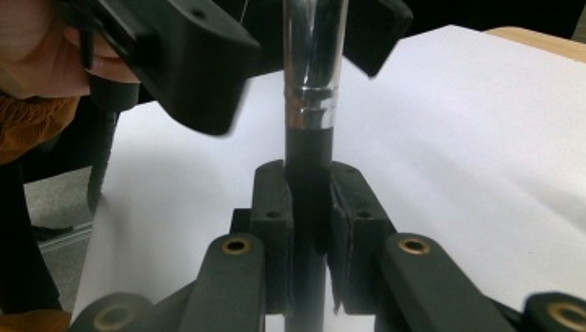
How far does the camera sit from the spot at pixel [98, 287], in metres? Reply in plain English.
The camera sees the spot at pixel [98, 287] at a depth of 0.227 m.

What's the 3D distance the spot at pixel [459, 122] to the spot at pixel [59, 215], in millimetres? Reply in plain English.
The spot at pixel [59, 215] lies at a distance from the spot at pixel [459, 122] of about 1537 mm.

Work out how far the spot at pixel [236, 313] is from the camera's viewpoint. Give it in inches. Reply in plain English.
Relative to the camera, the spot at pixel [236, 313] sits at a depth of 2.0 in.

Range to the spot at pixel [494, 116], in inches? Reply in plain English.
The distance between the lens and the spot at pixel [494, 116] is 12.8 in.

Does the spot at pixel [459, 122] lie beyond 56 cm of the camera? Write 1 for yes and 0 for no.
0

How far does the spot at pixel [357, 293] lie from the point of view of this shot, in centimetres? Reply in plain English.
The range from the camera to the spot at pixel [357, 293] is 7.7 cm.

